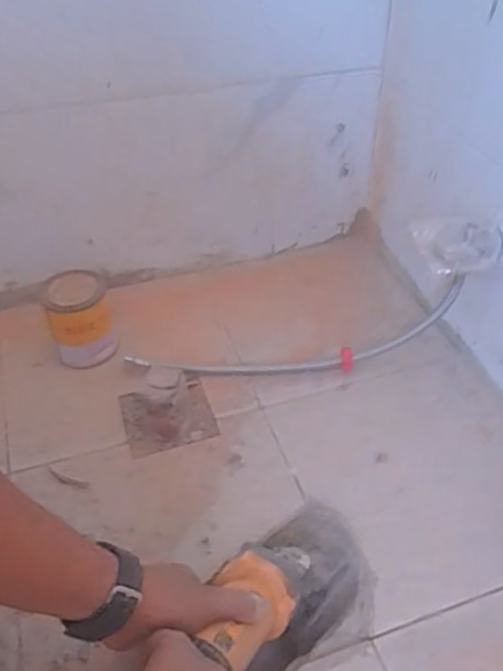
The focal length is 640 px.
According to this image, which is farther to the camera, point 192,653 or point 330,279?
point 330,279

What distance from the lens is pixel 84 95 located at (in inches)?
31.75

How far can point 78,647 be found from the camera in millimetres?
568

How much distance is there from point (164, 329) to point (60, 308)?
0.487ft

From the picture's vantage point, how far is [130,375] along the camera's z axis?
2.712ft

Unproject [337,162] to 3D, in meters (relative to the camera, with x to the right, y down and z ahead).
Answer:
(0.129, -0.259, 0.953)

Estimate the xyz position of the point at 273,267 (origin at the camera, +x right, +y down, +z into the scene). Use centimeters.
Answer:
(3.5, -10.8, 101.6)

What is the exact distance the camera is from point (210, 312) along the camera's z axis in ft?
3.03

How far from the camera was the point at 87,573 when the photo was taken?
0.45 metres

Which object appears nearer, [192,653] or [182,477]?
[192,653]

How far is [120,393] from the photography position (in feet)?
2.65

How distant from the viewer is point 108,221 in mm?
914

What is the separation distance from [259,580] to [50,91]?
62.1 centimetres

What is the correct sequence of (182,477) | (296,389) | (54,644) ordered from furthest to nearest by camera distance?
(296,389)
(182,477)
(54,644)

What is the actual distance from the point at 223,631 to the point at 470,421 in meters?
0.41

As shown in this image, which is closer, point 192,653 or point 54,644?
point 192,653

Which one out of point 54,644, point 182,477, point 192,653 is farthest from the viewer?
point 182,477

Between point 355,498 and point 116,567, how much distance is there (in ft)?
1.00

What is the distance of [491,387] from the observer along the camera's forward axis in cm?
80.0

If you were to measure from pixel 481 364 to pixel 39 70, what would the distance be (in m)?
0.66

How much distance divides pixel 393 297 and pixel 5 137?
1.874 feet

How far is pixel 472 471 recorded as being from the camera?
712 mm

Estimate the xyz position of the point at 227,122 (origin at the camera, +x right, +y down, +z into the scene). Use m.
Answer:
(-0.033, -0.291, 0.871)
